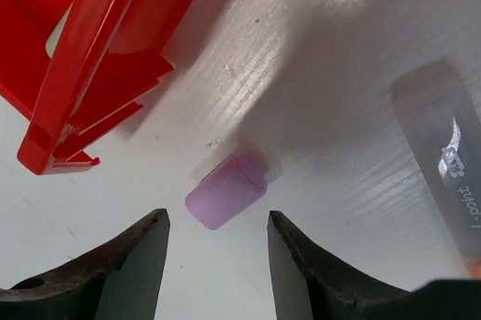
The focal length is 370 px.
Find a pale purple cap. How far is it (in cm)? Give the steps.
Position in the image: (236, 184)
Opposite edges: (212, 172), (241, 211)
Size in pixels = √((241 - 212)² + (211 - 172)²) = 49 px
True size ≈ 2.3 cm
Depth = focal length × true size / size in pixels = 370 × 2.3 / 49 = 17.4 cm
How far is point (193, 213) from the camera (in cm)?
18.2
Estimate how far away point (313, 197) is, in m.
0.174
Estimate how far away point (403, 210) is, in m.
0.161
